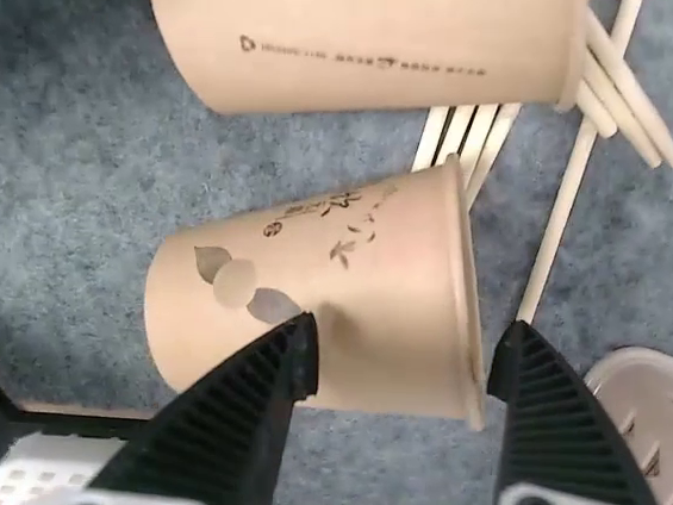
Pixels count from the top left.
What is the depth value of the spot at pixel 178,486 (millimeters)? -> 81
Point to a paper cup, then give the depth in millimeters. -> 338,284, 144 mm
